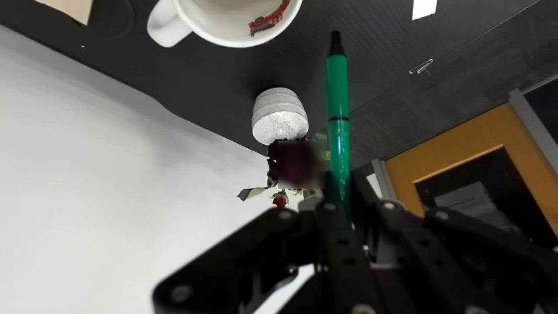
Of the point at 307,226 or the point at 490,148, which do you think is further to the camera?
the point at 490,148

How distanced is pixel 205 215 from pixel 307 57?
1.064 feet

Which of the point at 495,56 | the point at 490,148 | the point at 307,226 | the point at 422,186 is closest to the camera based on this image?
the point at 307,226

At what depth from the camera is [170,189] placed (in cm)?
52.3

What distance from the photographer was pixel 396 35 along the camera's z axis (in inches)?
15.00

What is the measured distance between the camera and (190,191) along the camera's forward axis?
548 mm

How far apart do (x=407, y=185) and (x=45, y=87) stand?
2.221 metres

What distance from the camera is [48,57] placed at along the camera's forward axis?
436mm

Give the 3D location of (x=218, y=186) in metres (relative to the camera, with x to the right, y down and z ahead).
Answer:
(-0.118, 0.052, 0.594)

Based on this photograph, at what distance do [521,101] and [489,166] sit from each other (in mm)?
422

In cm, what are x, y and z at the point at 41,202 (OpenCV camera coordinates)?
(-29.7, 5.4, 39.5)

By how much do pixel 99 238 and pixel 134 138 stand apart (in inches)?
6.13

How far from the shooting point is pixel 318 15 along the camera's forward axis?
13.58 inches

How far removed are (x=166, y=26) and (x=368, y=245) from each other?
239mm

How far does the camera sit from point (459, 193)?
2.022 metres

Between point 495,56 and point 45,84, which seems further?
point 495,56

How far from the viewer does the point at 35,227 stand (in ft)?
1.268

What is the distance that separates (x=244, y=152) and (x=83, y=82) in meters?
0.304

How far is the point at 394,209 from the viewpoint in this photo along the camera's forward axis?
126mm

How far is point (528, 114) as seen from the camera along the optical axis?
6.102 ft

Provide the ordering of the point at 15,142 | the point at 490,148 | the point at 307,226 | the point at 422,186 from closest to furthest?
the point at 307,226
the point at 15,142
the point at 490,148
the point at 422,186

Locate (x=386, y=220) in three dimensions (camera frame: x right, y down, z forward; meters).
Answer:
(0.038, 0.023, 0.117)

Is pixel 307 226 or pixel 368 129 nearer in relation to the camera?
pixel 307 226
